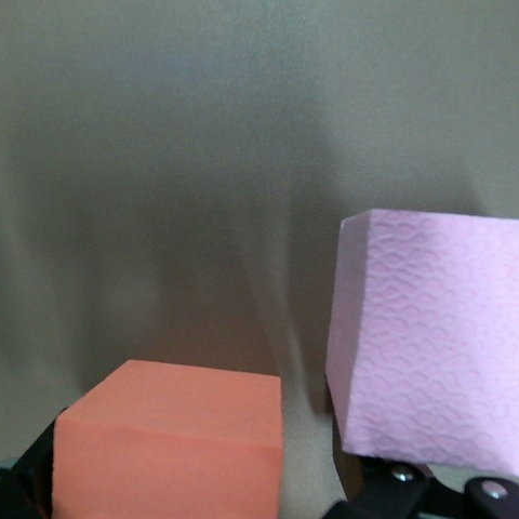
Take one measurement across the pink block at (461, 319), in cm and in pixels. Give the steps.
Physical size: about 5.7 cm
Opposite edges: (450, 464), (469, 216)
Apparent size = sqrt((469 - 450)^2 + (464 - 216)^2) = 249 px
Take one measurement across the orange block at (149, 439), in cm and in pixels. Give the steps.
Physical size: about 5.7 cm
Opposite edges: (54, 439), (281, 439)
Apparent size = 281 - 54 = 227 px
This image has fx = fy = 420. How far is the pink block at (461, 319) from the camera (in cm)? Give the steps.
Depth = focal length * physical size / apparent size = 420 * 5.7 / 249 = 9.6 cm
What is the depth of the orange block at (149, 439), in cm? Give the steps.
Depth = focal length * physical size / apparent size = 420 * 5.7 / 227 = 10.5 cm
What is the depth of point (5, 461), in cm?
17.0
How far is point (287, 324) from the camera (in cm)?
15.8
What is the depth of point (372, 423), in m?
0.096
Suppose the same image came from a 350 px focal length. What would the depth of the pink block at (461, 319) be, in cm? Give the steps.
Depth = focal length * physical size / apparent size = 350 * 5.7 / 249 = 8.0 cm
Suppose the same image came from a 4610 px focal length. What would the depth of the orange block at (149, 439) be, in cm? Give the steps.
Depth = focal length * physical size / apparent size = 4610 * 5.7 / 227 = 115.8 cm
